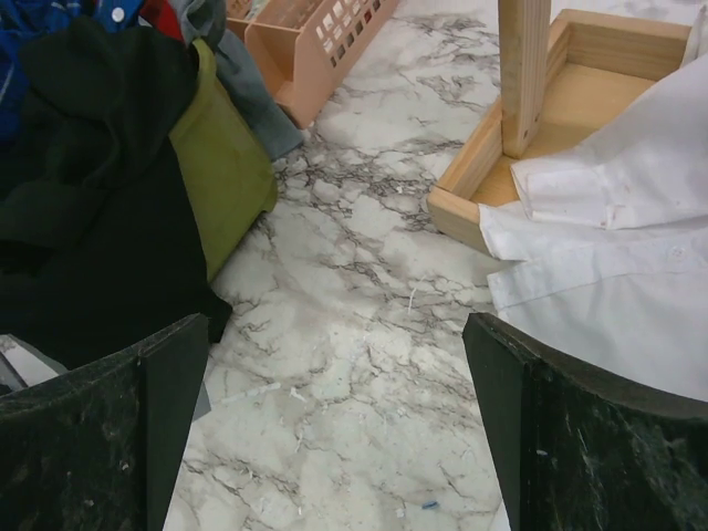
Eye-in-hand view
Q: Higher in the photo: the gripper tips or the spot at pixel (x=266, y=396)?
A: the gripper tips
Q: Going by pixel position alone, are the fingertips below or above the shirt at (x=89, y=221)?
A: below
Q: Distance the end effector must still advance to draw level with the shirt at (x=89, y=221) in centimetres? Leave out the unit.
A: 13.6
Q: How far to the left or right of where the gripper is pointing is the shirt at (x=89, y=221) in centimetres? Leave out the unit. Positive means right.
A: -17.5
